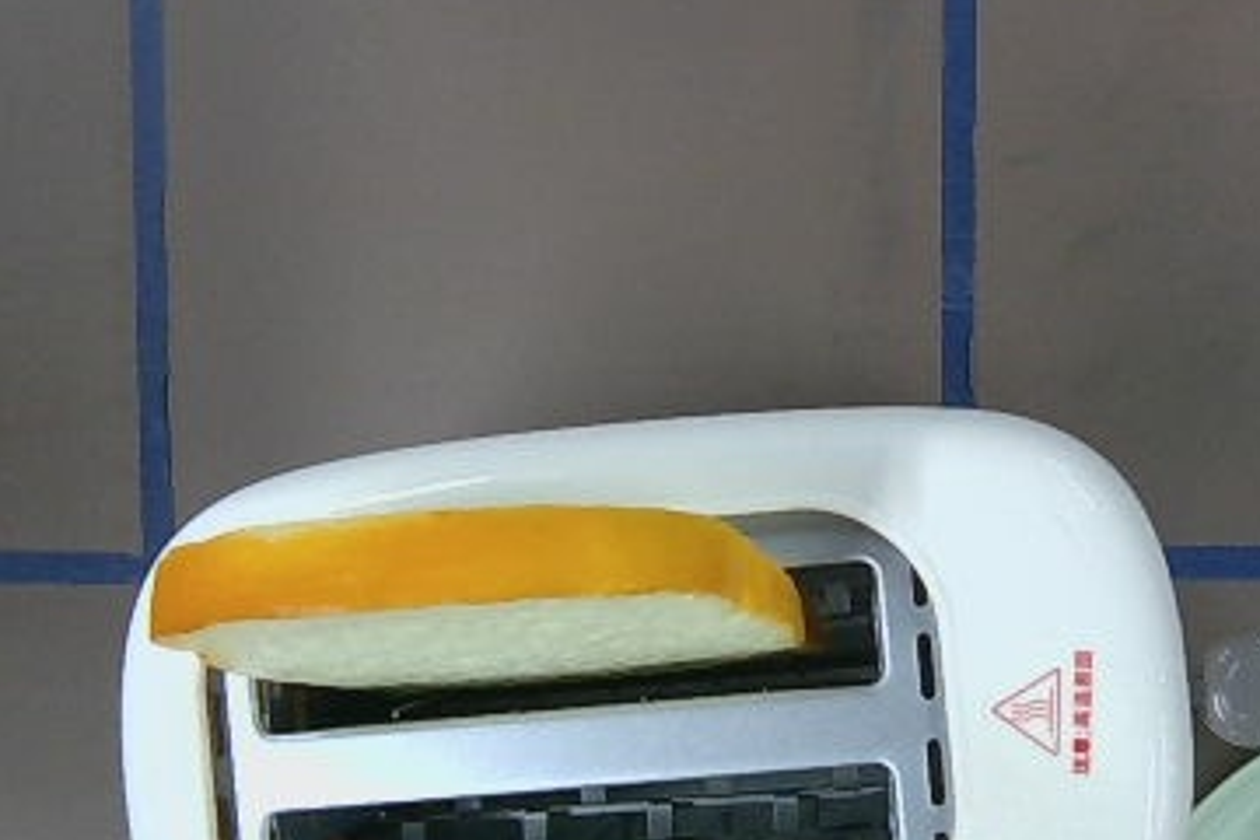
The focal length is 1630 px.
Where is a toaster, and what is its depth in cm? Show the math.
Position in the image: (908, 817)
Edges: (128, 781), (1184, 690)
Span in pixels = sqrt((1184 - 128)^2 + (781 - 690)^2) = 1060 px
Actual span ≈ 21.8 cm
Depth = focal length * actual span / span in pixels = 1630 * 21.8 / 1060 = 33.5 cm
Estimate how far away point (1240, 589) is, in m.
0.49
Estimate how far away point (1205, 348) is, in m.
0.48
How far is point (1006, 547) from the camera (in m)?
0.33
